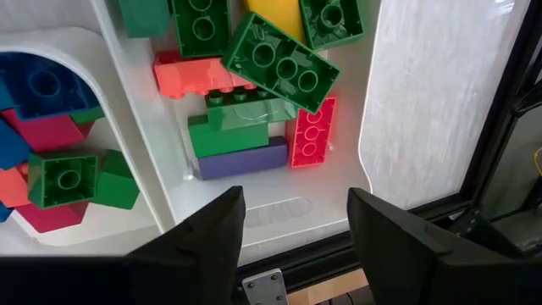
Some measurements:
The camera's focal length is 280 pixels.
Question: Determine whether the spot at pixel (x=155, y=91) is located at a distance greater than 10 centimeters from the camera.
(A) No
(B) Yes
Answer: B

Question: Note to self: check how much farther the spot at pixel (x=212, y=167) is from the camera than the spot at pixel (x=185, y=207).
(A) 9 centimeters
(B) 6 centimeters
(C) 14 centimeters
(D) 4 centimeters
Answer: D

Question: Tell me the distance from the viewpoint to the spot at pixel (x=33, y=196).
(A) 36 centimeters
(B) 17 centimeters
Answer: B

